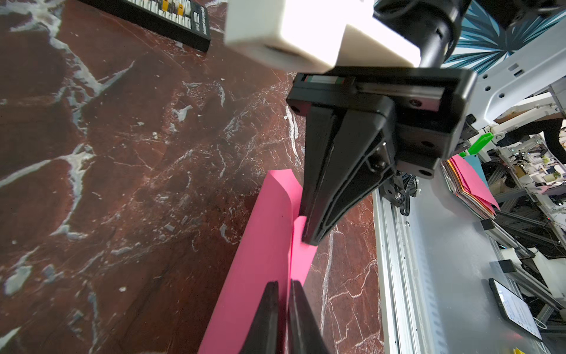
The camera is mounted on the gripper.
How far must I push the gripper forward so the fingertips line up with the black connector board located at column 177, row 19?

23.2 centimetres

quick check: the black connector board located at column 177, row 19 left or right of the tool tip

left

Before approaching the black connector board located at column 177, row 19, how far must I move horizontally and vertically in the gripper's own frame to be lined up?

12.6 centimetres left / 13.9 centimetres up

